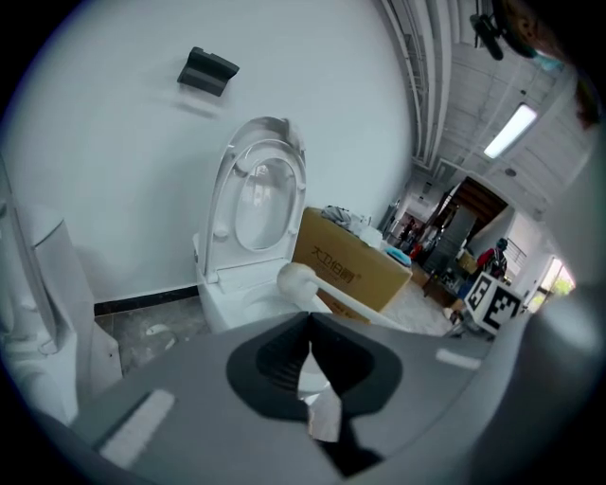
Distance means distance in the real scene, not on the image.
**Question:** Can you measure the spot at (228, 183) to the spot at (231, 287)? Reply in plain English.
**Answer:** approx 12.7 inches

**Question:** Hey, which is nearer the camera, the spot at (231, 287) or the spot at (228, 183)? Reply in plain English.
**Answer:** The spot at (228, 183).

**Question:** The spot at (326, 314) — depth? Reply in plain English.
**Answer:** Somewhere near 3.8 inches.

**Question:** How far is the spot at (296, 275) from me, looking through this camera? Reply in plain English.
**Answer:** The depth is 12.9 inches.

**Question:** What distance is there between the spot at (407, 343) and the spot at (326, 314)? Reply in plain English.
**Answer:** Straight line: 2.3 inches.

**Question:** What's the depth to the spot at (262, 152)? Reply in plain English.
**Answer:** It's roughly 14.6 inches from the lens.

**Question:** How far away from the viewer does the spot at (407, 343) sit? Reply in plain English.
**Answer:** Roughly 2.0 inches.

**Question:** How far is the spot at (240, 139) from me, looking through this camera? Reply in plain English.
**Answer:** Depth: 12.9 inches.

